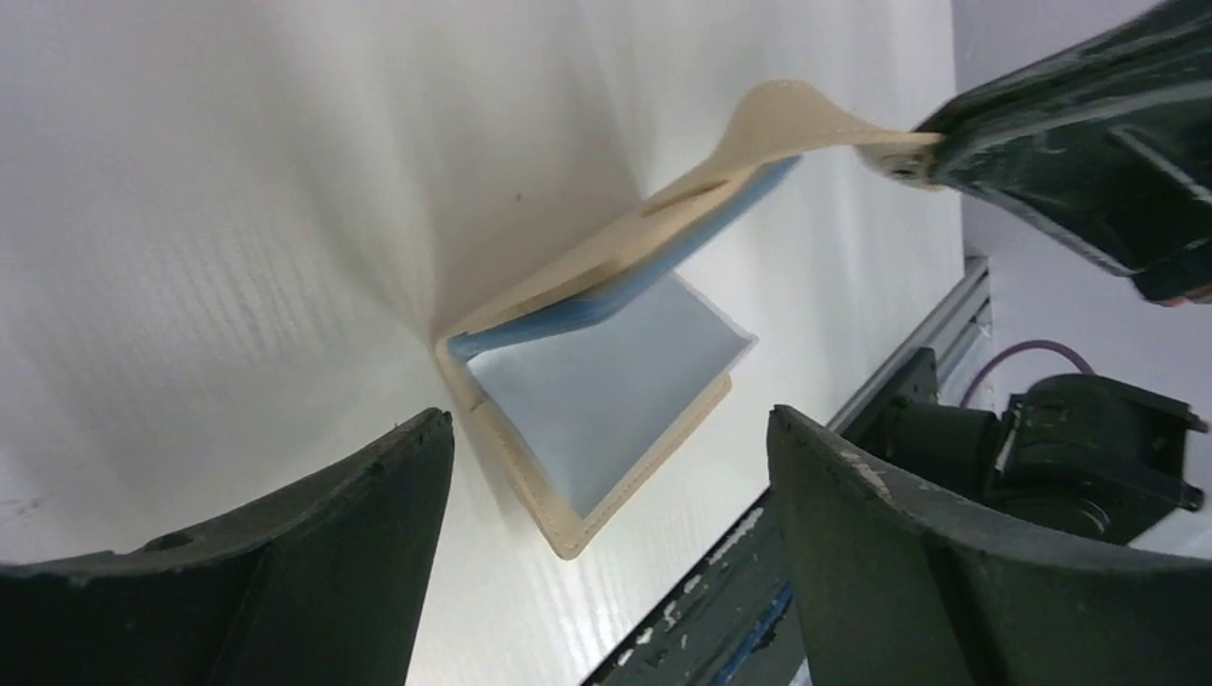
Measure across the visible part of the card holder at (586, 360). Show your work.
True size ≈ 13.1 cm
Opposite edges: (497, 457), (829, 102)
Size in the image = √((829 − 497)² + (457 − 102)²) = 486 px
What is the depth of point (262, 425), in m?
0.14
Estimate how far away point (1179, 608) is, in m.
0.04
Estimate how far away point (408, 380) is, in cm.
16.8
